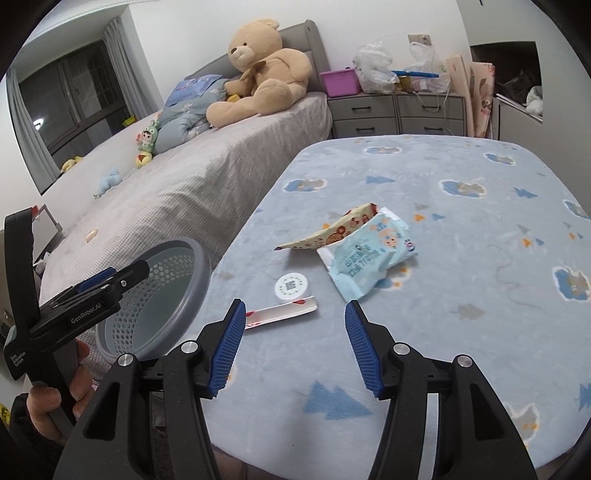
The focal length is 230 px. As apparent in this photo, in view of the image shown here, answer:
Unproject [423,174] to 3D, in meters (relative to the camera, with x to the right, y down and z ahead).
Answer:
(0.233, -0.134, 0.350)

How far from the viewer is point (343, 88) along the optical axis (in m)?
1.19

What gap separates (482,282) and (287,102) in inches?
43.63

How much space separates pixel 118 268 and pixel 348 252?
473 millimetres

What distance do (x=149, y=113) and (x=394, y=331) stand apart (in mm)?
2633

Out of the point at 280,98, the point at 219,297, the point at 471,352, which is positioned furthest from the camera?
the point at 280,98

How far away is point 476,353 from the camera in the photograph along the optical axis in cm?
13.4

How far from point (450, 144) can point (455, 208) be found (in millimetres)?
288

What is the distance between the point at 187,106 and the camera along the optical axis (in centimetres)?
128.5

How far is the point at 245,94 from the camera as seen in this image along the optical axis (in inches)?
50.96

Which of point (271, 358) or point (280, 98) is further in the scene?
point (280, 98)

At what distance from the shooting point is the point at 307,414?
0.15 m

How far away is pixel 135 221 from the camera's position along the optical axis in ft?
1.45

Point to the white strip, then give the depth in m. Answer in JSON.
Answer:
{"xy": [283, 314], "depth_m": 0.220}

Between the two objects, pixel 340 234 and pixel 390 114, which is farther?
pixel 390 114

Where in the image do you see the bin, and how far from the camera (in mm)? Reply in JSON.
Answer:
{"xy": [201, 273], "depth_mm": 293}

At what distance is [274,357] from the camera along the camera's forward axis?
7.72 inches

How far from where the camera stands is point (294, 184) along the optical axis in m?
0.44

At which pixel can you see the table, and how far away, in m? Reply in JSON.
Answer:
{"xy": [462, 332], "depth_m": 0.154}

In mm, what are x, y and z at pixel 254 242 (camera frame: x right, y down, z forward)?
(-62, -7, 334)
